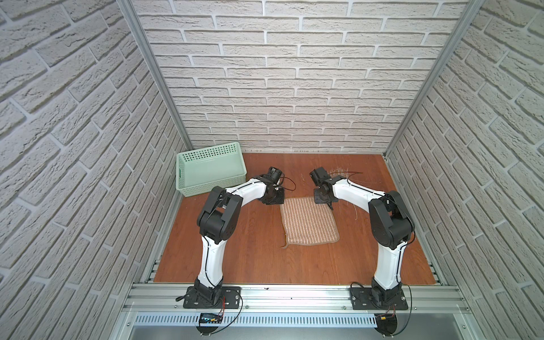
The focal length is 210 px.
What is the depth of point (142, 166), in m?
0.815
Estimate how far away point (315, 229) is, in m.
0.925
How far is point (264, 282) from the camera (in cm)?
79.5
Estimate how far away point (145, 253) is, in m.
0.856
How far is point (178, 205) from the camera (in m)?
1.023
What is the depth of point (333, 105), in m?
1.032
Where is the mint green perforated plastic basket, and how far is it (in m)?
(195, 171), 1.158 m
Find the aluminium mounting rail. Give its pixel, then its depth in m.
(290, 302), 0.757 m
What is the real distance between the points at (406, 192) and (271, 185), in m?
0.790
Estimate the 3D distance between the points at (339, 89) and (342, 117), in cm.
16.2
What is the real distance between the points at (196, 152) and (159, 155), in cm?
22.5
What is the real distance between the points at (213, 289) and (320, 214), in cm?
54.5
